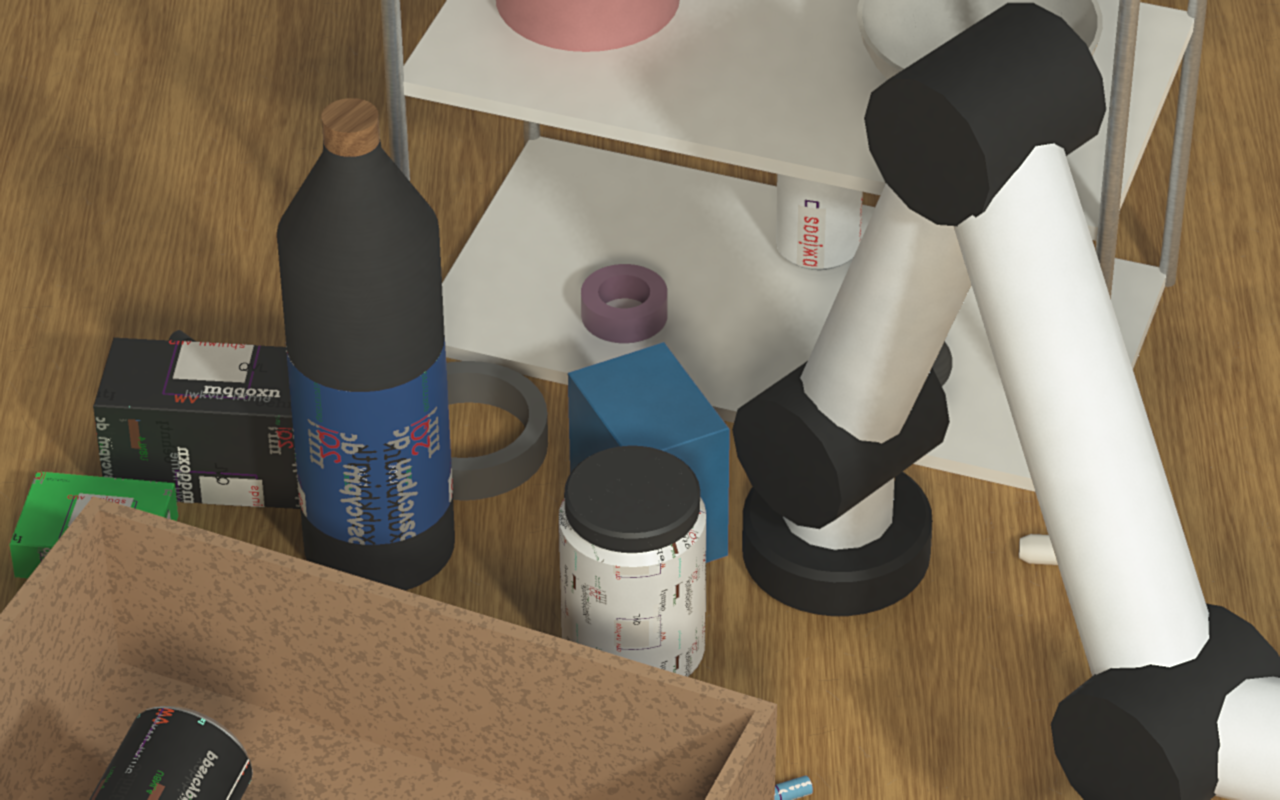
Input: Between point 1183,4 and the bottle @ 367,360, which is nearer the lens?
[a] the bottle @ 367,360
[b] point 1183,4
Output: a
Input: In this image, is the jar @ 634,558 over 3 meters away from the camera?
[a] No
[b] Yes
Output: a
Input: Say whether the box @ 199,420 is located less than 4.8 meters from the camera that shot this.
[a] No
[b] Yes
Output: b
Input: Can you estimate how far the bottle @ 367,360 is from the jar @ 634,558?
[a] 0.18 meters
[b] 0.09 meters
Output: a
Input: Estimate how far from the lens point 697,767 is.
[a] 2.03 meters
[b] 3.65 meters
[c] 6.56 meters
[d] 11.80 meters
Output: a
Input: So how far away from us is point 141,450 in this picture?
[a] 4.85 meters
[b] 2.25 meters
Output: b
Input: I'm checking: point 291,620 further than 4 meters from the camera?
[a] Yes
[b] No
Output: b
